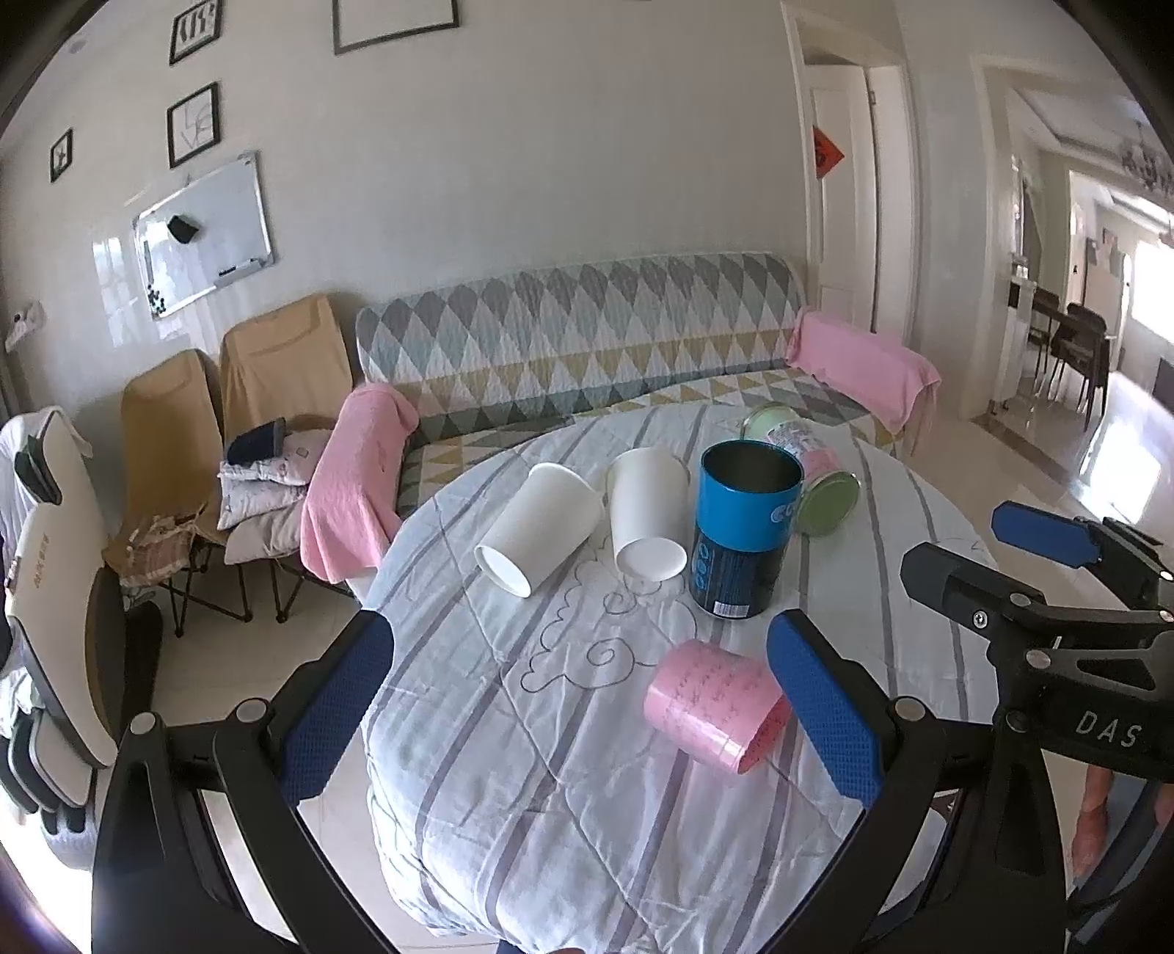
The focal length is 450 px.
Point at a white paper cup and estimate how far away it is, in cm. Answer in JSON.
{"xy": [556, 508], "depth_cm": 33.5}
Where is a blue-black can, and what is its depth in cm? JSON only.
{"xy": [739, 541], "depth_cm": 25.7}
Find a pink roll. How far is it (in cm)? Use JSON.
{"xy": [719, 704], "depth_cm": 19.0}
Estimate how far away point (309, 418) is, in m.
1.31
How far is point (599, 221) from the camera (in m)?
1.38
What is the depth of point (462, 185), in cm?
119.9
